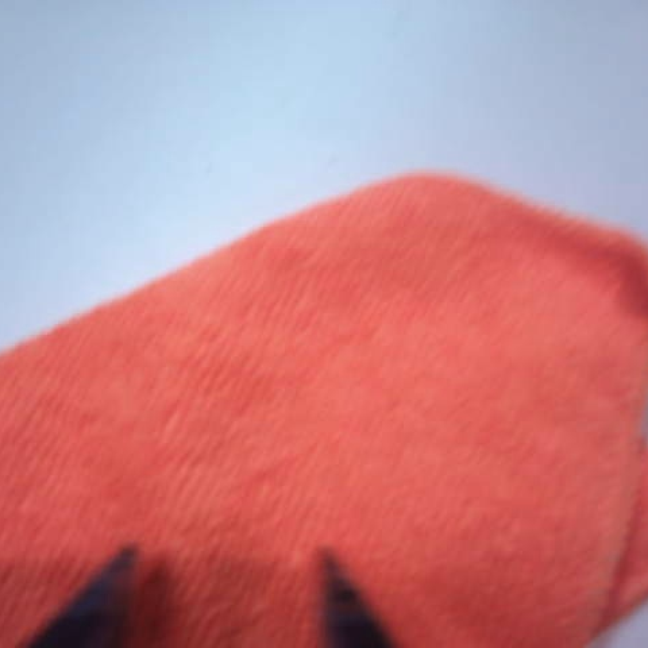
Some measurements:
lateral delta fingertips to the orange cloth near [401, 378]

right: 0.032 metres

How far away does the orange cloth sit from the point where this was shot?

0.122 metres

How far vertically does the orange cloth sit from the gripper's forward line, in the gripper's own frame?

up: 0.011 metres

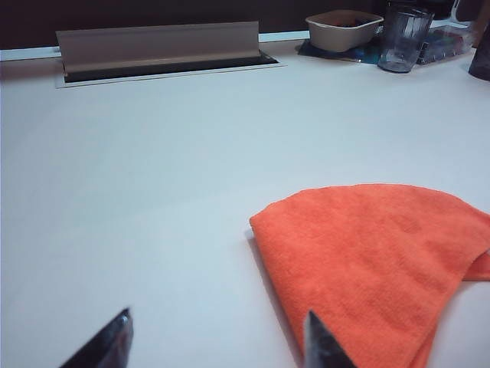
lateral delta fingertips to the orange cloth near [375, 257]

right: 0.097 metres

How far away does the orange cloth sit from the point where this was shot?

0.250 metres

